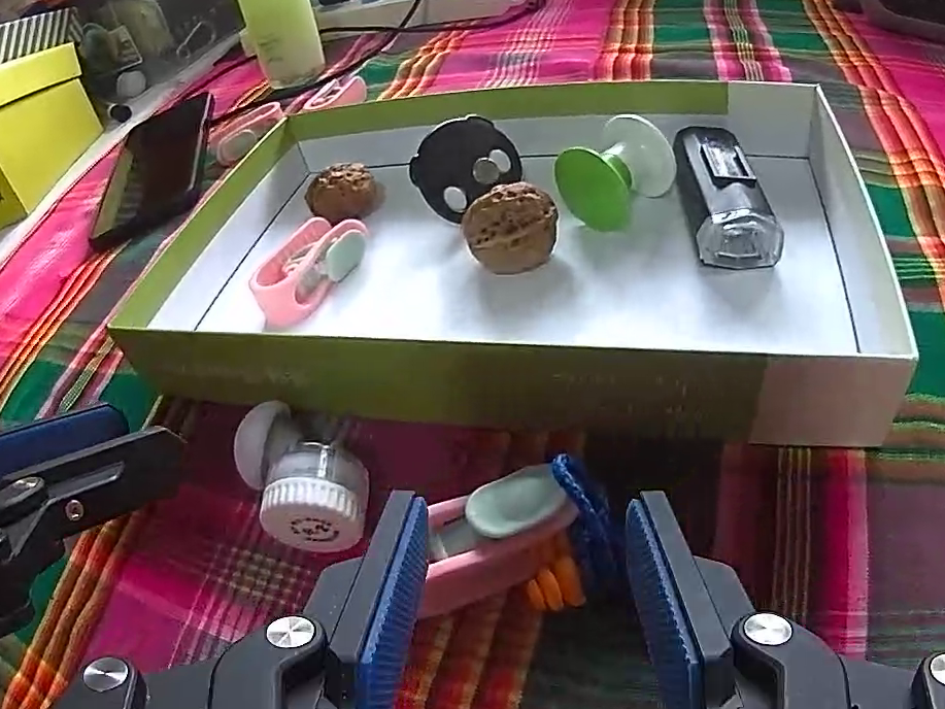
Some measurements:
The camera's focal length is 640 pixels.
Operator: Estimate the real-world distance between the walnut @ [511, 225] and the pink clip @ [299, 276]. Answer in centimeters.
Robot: 7.6
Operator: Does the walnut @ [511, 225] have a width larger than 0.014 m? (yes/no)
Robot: Yes.
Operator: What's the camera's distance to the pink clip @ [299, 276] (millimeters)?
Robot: 211
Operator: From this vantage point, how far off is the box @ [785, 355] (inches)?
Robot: 5.1
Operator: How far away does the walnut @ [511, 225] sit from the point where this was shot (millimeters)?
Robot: 202
